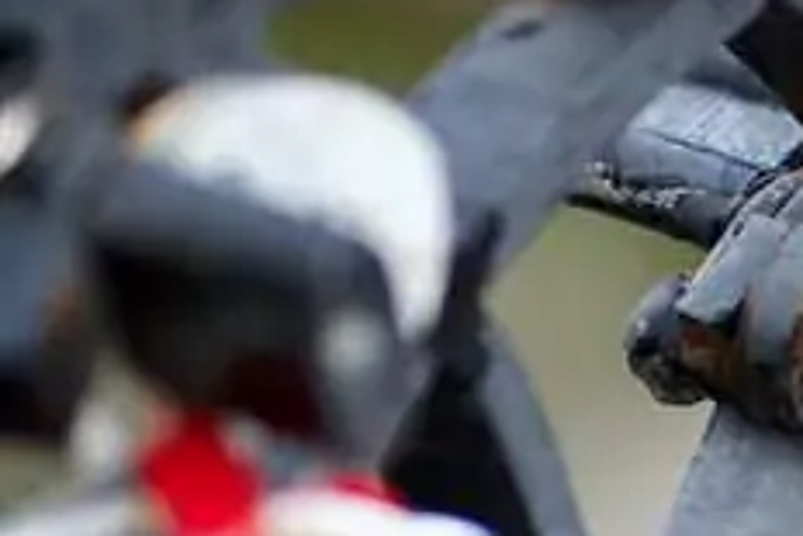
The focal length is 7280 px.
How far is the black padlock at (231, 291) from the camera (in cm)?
141.4
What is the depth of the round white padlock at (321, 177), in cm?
144.6
